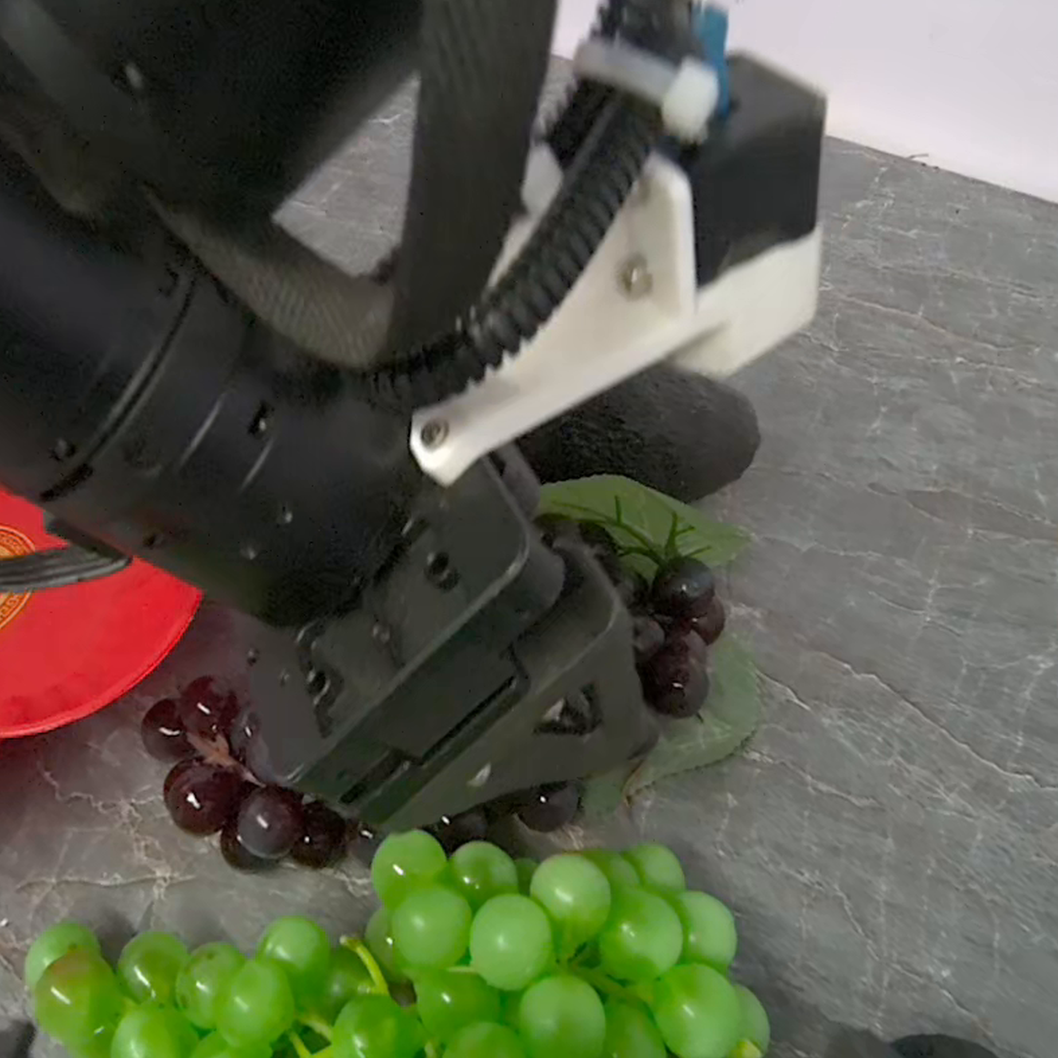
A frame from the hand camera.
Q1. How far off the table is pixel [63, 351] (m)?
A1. About 0.184 m.

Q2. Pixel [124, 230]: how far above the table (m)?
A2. About 0.194 m.

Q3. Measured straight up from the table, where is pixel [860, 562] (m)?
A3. About 0.000 m.

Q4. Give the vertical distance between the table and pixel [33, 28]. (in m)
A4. About 0.223 m.

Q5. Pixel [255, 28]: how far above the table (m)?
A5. About 0.220 m.

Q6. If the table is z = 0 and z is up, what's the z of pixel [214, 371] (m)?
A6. About 0.173 m.

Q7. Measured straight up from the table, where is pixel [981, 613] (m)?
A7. About 0.000 m.

